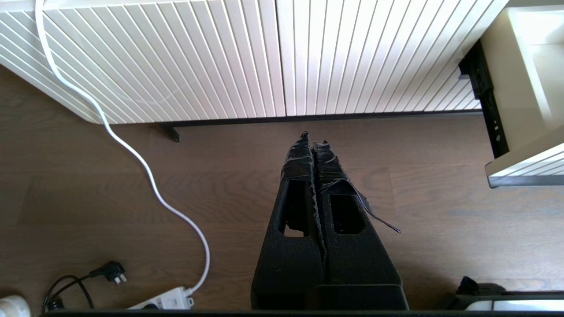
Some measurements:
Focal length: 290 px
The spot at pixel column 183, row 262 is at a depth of 71.0 cm.
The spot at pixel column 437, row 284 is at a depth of 63.0 cm.
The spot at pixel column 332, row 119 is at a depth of 78.6 cm.
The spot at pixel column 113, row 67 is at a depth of 52.3 cm.
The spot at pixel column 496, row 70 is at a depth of 42.8 cm.
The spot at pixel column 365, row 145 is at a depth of 75.4 cm.
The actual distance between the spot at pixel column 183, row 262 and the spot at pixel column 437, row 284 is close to 59.4 cm.
